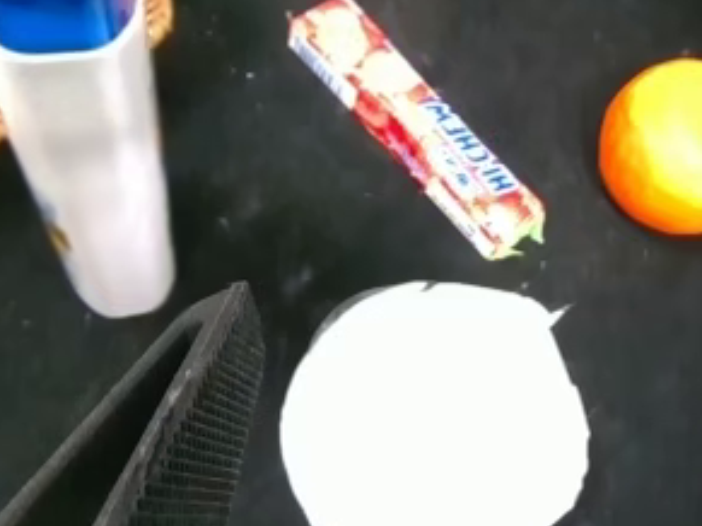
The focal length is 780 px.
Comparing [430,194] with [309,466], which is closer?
[309,466]

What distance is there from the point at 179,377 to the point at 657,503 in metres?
0.249

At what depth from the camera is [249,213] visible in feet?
1.024

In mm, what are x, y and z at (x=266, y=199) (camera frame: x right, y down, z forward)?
(-31, -24, 316)

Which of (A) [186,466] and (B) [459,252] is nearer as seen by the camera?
(A) [186,466]

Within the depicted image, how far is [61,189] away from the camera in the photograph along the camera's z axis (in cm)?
20.6

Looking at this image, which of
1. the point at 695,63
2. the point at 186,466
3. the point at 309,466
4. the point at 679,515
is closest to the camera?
the point at 186,466

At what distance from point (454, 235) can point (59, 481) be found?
24.9cm

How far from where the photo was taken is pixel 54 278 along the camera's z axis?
291 mm

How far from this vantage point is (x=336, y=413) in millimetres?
260

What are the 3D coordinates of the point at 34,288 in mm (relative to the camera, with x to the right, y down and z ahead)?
(-106, 9, 288)

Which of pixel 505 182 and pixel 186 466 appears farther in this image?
pixel 505 182

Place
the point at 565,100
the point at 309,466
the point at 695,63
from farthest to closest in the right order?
the point at 565,100, the point at 695,63, the point at 309,466

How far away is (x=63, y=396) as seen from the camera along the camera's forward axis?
27.5cm

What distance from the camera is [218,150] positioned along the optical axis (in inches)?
12.63

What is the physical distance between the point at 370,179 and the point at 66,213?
0.447ft

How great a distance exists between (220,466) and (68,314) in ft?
0.640

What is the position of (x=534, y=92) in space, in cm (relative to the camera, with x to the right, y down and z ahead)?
(8.5, -7.9, 35.9)

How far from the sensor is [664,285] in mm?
329

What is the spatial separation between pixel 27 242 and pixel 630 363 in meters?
0.233

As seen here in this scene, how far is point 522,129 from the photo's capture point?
35.0cm

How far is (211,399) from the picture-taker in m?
0.105

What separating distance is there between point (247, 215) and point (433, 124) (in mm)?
82
